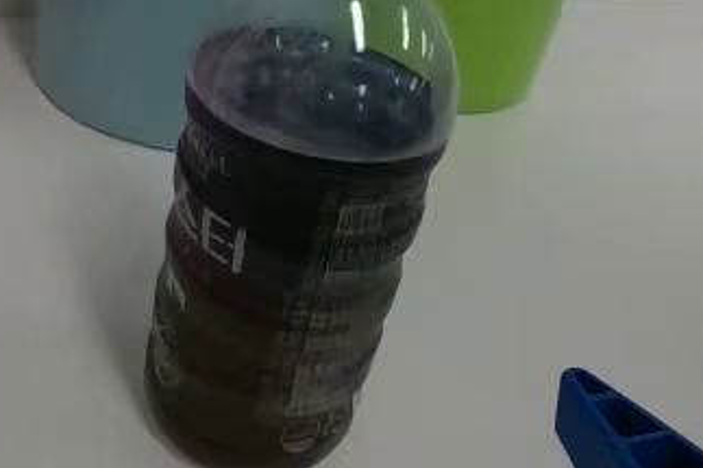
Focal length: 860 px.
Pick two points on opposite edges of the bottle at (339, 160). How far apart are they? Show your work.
True size: about 6.2 cm
Edges: (188, 109), (425, 189)
Size in the image = sqrt((425 - 188)^2 + (189 - 109)^2) = 250 px
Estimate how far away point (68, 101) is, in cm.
40.9
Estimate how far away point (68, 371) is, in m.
0.283
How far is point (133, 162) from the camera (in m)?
0.391
